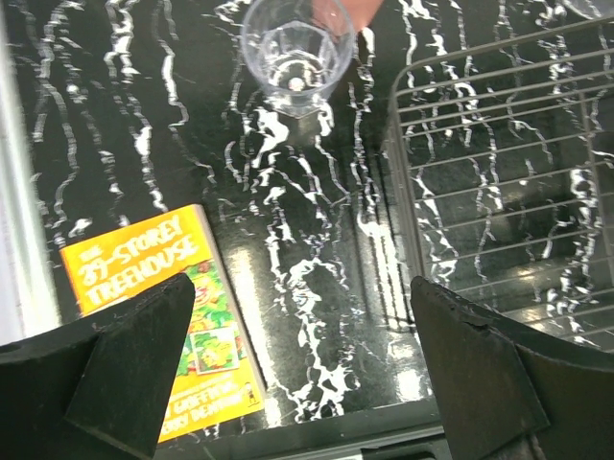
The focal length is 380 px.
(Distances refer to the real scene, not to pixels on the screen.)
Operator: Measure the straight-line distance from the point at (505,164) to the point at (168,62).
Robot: Approximately 13.6 inches
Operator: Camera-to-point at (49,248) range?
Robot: Approximately 14.1 inches
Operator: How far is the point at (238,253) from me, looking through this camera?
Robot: Approximately 14.3 inches
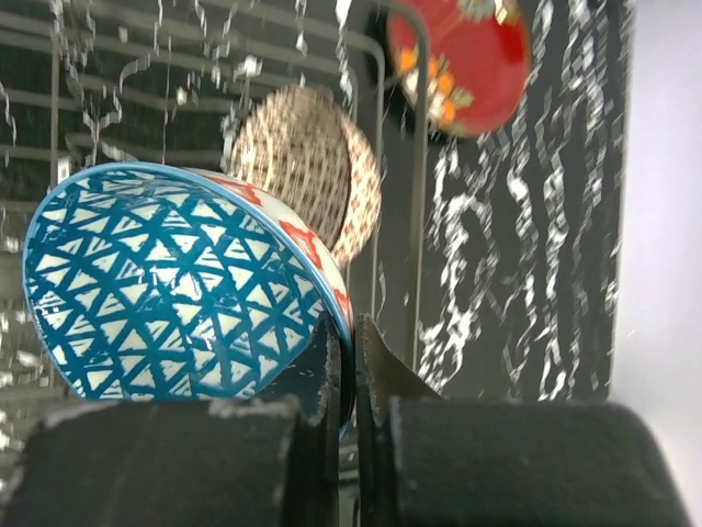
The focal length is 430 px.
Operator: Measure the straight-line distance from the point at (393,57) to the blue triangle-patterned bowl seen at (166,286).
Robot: Approximately 10.7 inches
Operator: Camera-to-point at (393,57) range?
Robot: Approximately 13.7 inches
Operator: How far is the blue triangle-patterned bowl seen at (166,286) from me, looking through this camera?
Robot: Approximately 6.8 inches
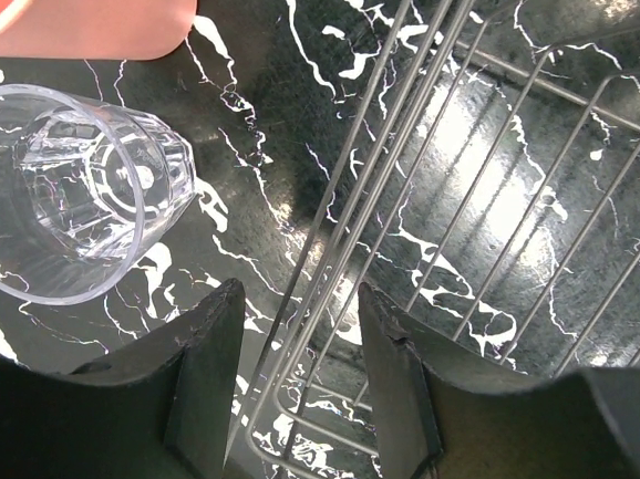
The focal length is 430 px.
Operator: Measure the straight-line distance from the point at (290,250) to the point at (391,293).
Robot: Approximately 2.5 inches
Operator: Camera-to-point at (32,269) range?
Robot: Approximately 7.1 inches
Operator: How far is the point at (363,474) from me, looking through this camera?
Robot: Approximately 11.4 inches
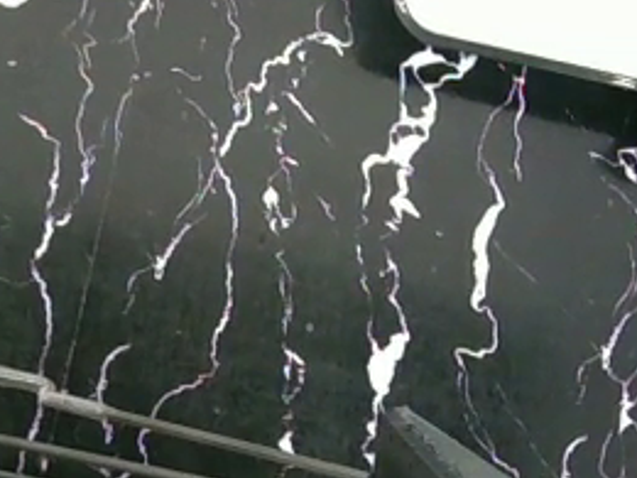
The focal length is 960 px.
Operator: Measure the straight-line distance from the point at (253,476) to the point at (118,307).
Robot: Approximately 3.4 inches
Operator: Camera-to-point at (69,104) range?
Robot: Approximately 16.2 inches
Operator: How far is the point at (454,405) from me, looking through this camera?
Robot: Approximately 15.7 inches
